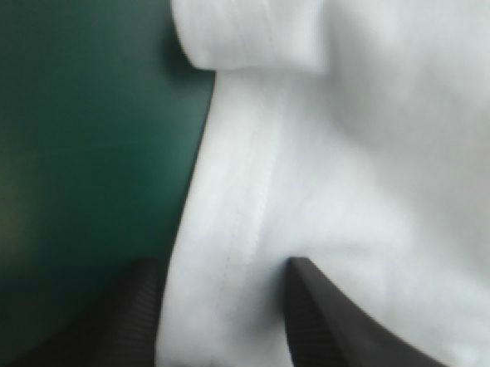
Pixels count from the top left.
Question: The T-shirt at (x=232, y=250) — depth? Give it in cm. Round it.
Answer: 12

